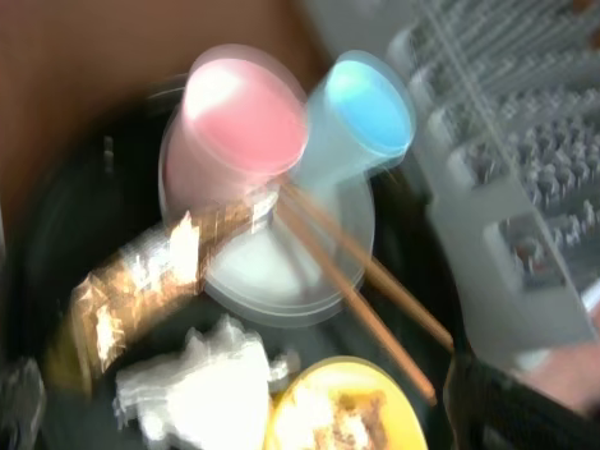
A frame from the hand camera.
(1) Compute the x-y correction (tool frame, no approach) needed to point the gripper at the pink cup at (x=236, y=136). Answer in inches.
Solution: left: 0.2 inches, then up: 0.6 inches
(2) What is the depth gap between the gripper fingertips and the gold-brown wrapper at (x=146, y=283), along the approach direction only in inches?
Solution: about 5.2 inches
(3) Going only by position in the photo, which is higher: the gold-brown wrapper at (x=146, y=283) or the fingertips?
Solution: the gold-brown wrapper at (x=146, y=283)
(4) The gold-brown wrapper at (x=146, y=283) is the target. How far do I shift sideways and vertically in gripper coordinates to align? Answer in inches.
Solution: left: 2.3 inches, then down: 2.4 inches
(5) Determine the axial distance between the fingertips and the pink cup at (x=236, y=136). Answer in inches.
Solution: about 6.7 inches
